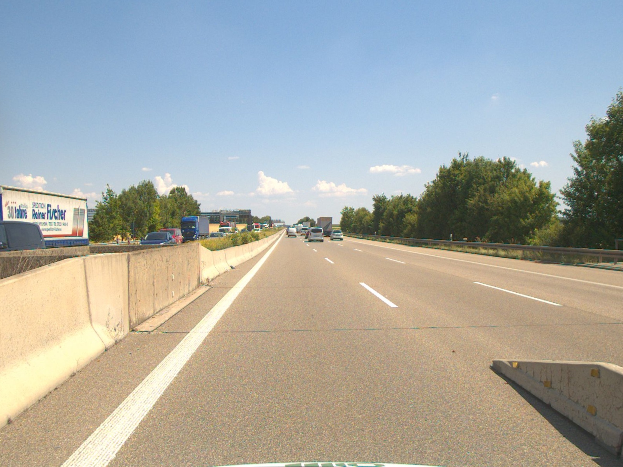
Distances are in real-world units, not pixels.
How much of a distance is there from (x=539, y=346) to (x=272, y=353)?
11.9 ft

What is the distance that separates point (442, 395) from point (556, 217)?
36400 mm

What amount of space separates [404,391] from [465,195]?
189 feet

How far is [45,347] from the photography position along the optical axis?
6096 millimetres

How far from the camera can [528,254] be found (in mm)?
37768

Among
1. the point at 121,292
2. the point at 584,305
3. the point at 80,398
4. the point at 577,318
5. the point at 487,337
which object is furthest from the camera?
the point at 584,305

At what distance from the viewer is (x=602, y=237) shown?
33921mm

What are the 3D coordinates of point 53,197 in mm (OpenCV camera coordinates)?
(-15692, -2080, 37973)

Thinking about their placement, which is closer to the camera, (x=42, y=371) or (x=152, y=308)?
(x=42, y=371)

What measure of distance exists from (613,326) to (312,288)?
8.42 metres

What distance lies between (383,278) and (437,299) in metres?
6.37

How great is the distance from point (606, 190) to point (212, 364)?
33.2m

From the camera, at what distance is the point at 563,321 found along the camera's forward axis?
1112 cm

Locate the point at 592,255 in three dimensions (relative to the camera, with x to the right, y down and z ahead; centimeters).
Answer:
(1328, 99, 2999)

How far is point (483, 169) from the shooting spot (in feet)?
200

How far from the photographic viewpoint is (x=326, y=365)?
732 cm

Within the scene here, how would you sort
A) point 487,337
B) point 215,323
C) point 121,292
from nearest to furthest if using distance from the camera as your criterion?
1. point 121,292
2. point 487,337
3. point 215,323

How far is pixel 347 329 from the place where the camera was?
1008 centimetres

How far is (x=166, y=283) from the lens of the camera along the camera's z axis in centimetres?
1203

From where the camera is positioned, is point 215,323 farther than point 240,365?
Yes

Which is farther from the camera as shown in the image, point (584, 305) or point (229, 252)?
point (229, 252)

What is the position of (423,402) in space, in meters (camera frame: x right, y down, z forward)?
(1.03, 1.48, 5.82)

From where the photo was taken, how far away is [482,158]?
2450 inches
